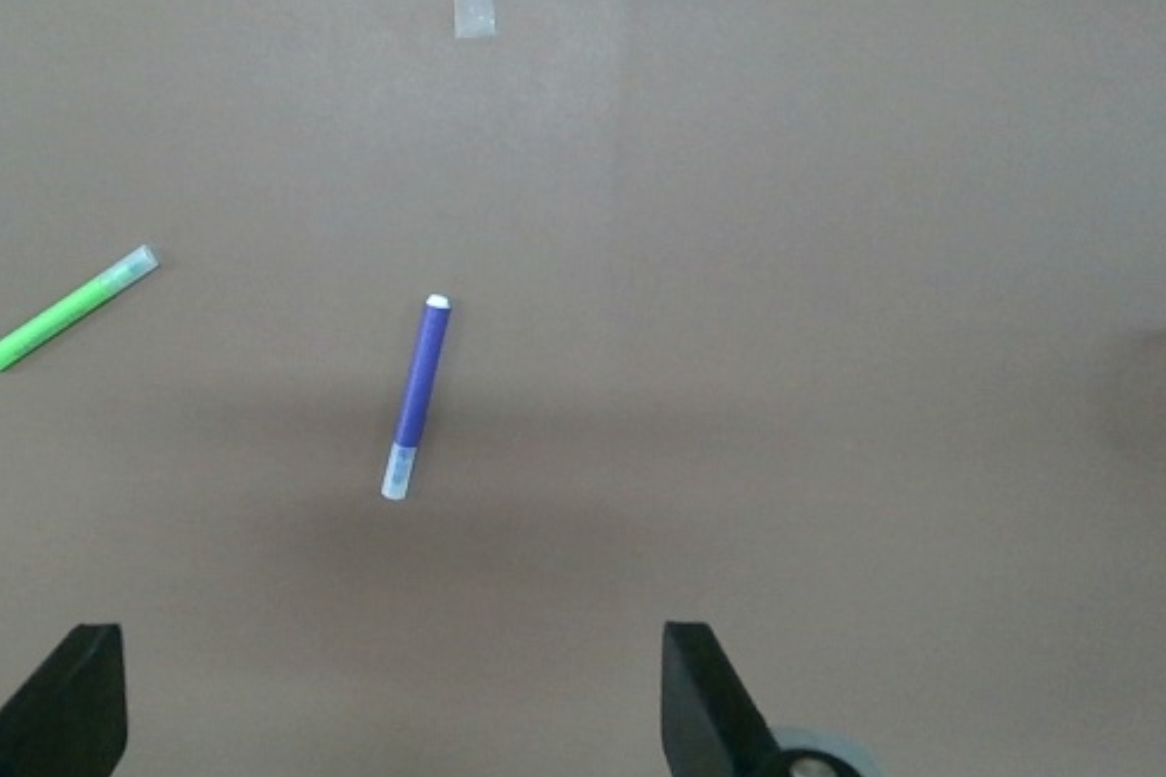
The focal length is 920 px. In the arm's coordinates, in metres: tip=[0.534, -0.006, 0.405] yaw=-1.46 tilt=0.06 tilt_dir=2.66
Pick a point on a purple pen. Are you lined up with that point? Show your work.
Purple pen: pixel (436, 307)
Going straight down, the gripper lands at: (459, 308)
Offset right in the picture ≈ -0.013 m
Offset up in the picture ≈ 0.001 m
Picture right, in the arm's axes = (cos(yaw), sin(yaw)) = (cos(-1.46), sin(-1.46)) = (0.111, -0.994)
Picture up, in the arm's axes = (-sin(yaw), cos(yaw)) = (0.994, 0.111)
Move = offset right × picture right + offset up × picture up = -0.013 × (0.111, -0.994) + 0.001 × (0.994, 0.111) = (0.000, 0.013) m
Target = tip + move = (0.534, -0.006) + (0.000, 0.013) = (0.534, 0.007) m
Length of the move = √(0.000² + 0.013²) = 0.013 m
Lined up (within 0.02 m)? 0.013 < 0.02, so yes
